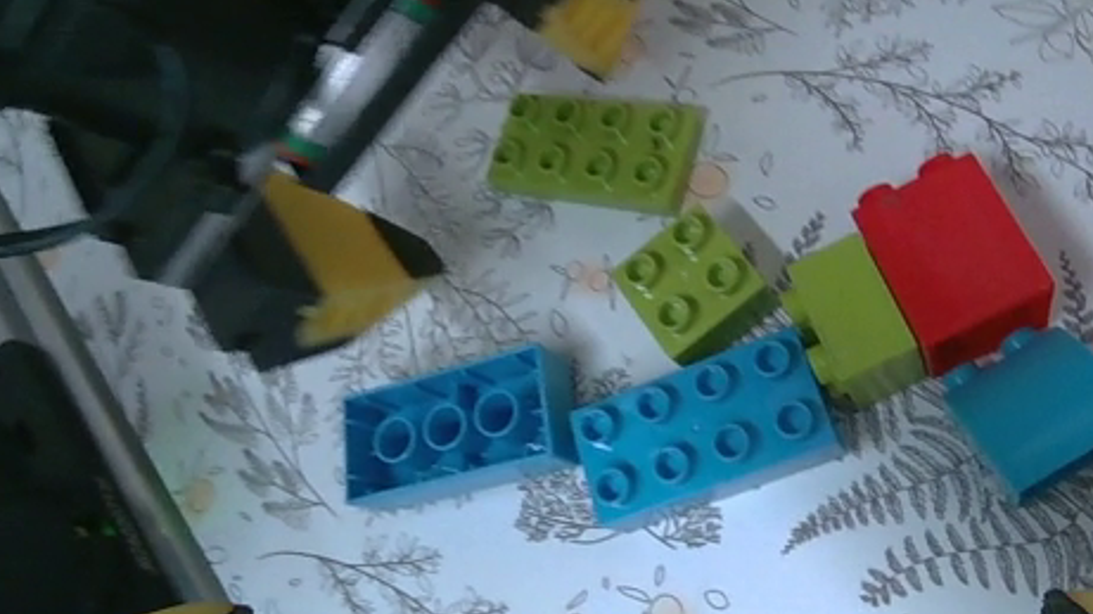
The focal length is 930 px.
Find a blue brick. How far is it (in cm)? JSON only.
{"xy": [733, 420], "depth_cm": 22.9}
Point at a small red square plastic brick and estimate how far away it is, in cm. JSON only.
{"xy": [970, 283], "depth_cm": 20.7}
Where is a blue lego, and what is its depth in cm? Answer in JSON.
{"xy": [1049, 406], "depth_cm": 19.6}
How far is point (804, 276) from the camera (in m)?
0.221
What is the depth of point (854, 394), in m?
0.225
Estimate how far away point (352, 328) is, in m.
0.241
